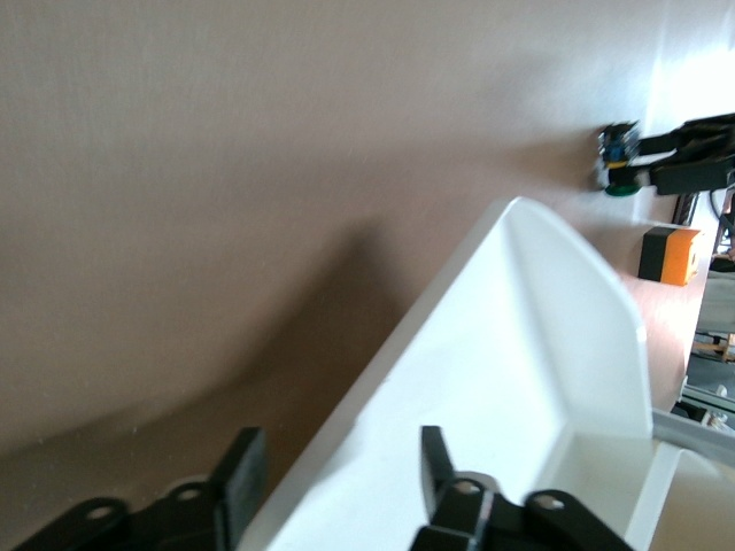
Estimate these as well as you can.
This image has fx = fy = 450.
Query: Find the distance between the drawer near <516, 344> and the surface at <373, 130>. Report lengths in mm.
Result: around 158 mm
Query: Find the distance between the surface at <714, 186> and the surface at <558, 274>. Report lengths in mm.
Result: around 313 mm
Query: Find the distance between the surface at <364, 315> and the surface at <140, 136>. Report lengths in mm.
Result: around 156 mm
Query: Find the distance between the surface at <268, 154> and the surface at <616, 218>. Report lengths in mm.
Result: around 516 mm
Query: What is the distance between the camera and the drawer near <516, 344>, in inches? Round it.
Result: around 11 in
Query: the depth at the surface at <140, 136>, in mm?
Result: around 163 mm
